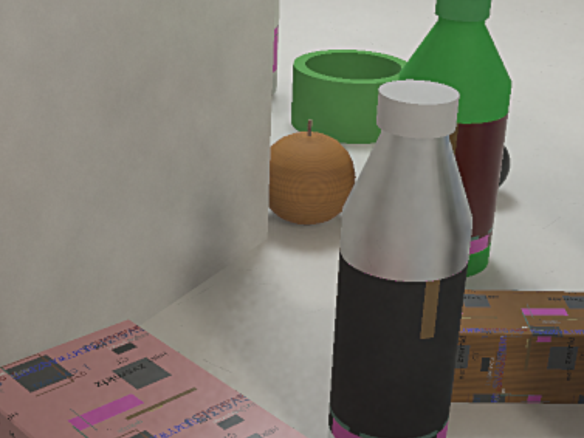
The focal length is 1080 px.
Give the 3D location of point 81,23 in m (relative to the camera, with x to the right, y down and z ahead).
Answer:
(-0.091, -0.084, 0.471)

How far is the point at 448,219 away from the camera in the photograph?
0.407 m

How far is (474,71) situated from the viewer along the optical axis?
23.10 inches

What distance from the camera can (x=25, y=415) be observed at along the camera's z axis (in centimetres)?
36.9

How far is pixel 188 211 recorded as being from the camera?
22.94 inches

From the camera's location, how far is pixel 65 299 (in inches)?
19.93

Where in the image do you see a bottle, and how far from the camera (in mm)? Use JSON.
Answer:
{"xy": [400, 291], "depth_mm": 412}

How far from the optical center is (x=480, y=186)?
0.611 m

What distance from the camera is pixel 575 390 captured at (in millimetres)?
511

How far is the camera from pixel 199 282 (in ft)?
2.003

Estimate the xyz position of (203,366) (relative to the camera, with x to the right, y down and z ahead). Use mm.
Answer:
(-44, 73, 533)
